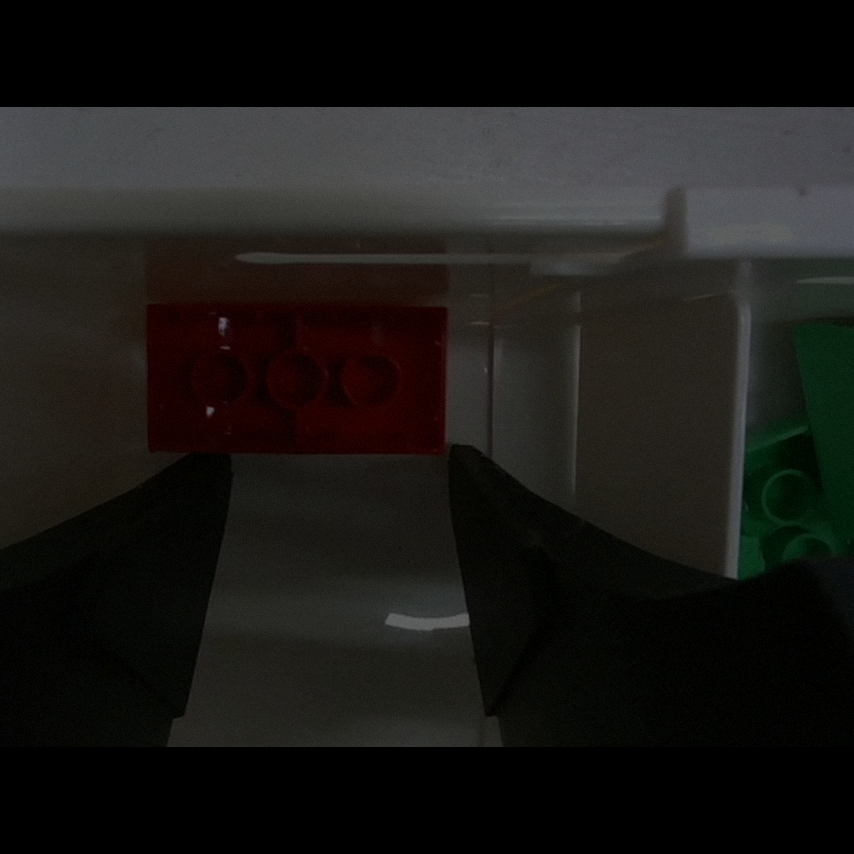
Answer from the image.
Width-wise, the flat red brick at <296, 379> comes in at 0.03m.
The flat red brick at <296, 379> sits 0.12m from the camera.
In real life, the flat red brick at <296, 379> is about 0.06m long.
